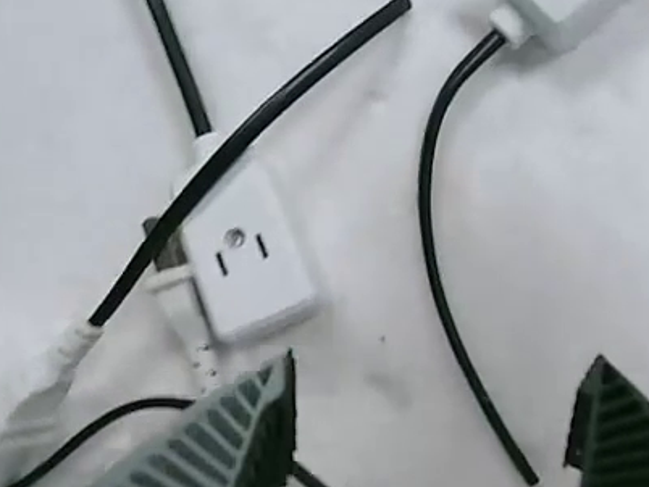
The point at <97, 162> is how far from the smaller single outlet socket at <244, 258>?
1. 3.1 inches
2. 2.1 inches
2
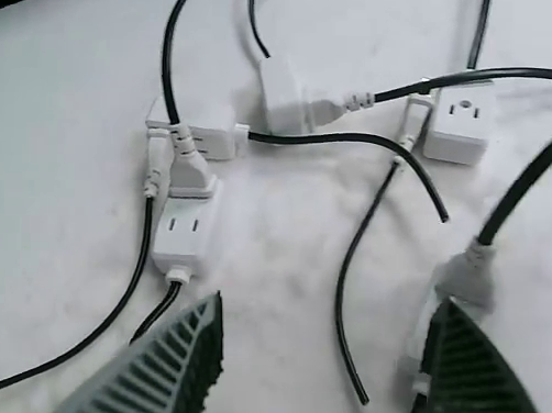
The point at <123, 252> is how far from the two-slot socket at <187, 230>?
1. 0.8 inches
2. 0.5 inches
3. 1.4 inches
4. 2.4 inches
3
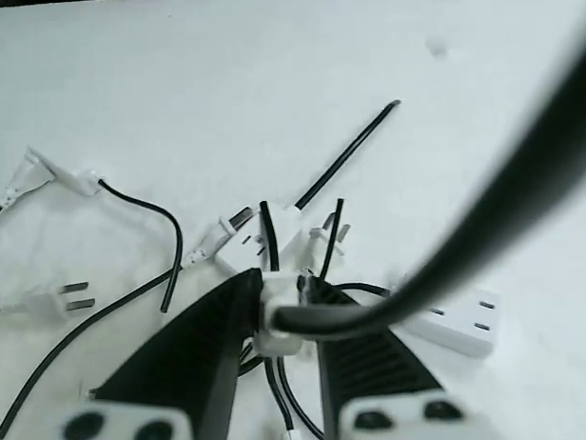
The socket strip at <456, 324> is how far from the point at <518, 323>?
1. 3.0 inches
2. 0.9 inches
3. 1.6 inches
3
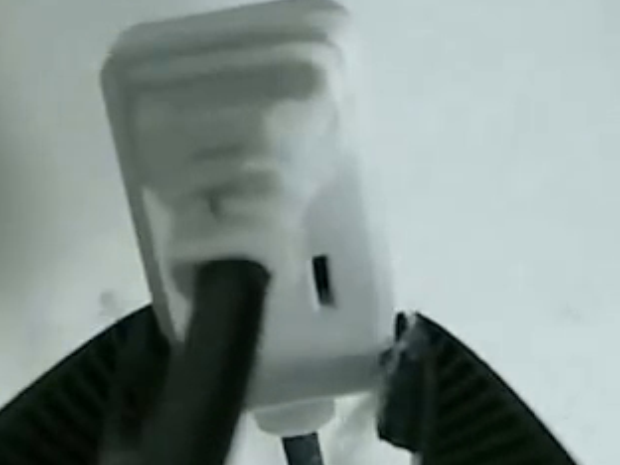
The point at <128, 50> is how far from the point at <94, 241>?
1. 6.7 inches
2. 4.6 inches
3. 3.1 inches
3
